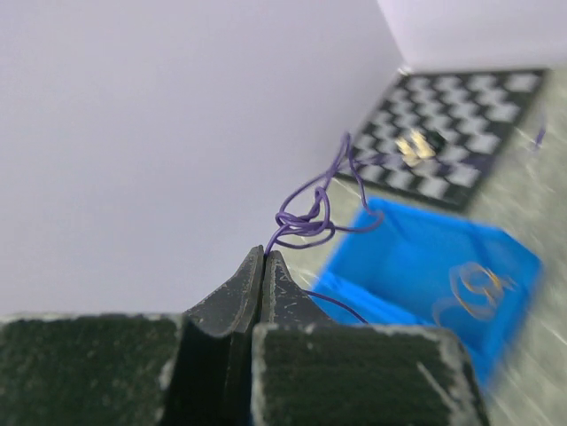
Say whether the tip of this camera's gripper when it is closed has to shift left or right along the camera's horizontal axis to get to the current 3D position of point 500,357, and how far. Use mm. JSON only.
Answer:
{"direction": "right", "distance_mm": 282}

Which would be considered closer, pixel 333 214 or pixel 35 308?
pixel 35 308

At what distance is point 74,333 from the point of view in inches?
1.31

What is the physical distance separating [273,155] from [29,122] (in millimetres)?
415

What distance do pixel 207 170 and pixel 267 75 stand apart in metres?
0.218

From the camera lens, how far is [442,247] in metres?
0.533

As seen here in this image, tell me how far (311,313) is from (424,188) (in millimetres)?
595

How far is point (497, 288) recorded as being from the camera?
0.472 m

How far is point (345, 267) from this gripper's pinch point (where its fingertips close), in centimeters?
41.9

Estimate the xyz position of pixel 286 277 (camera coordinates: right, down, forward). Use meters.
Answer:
(0.001, 0.019, 0.108)

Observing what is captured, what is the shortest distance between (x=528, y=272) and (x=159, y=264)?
0.576 m

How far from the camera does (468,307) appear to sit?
0.484 metres

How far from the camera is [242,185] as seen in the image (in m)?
0.702

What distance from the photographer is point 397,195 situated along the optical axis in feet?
2.130

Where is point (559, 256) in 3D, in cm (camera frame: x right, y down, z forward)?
(36.9, 5.5, 45.6)

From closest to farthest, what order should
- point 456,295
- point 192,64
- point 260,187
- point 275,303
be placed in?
point 275,303
point 456,295
point 192,64
point 260,187

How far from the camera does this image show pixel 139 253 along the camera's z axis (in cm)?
61.8

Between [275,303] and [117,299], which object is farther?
[117,299]

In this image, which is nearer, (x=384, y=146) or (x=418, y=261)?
(x=418, y=261)

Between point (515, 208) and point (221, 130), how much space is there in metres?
0.505

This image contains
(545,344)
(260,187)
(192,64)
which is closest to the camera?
(545,344)

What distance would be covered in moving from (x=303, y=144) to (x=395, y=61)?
0.338m

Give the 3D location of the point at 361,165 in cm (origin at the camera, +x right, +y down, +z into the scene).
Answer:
(17.0, -10.7, 74.9)

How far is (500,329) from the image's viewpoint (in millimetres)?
403

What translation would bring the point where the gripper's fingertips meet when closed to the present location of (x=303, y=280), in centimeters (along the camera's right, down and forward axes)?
(4.8, 11.4, 54.7)

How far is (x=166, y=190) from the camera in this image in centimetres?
61.4

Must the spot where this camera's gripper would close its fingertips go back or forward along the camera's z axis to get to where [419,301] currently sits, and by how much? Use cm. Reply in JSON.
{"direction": "forward", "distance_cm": 38.1}
